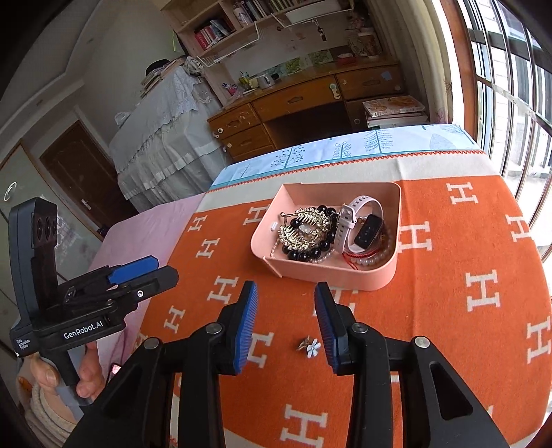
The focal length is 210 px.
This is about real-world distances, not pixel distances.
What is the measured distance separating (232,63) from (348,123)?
1.036 metres

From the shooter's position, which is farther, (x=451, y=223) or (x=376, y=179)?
(x=376, y=179)

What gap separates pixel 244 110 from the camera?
1.077 metres

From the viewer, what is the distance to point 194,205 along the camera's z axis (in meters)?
0.832

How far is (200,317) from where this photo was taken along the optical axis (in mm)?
293

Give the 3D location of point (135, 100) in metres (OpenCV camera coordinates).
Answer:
(-1.369, -1.245, 1.260)

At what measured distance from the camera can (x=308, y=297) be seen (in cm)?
24.4

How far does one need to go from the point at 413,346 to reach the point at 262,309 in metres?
0.218

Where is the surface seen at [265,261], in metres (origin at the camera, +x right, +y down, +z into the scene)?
(-0.024, 0.029, 0.251)

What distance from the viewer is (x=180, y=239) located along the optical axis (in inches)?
18.27

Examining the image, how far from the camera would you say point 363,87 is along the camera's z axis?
2.654ft

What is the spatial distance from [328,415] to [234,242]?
302 mm

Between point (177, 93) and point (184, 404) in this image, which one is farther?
point (177, 93)

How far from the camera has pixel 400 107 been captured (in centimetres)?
64.1

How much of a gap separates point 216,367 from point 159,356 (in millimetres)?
22

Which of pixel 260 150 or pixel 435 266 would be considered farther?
pixel 260 150

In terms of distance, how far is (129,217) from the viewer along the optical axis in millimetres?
2249
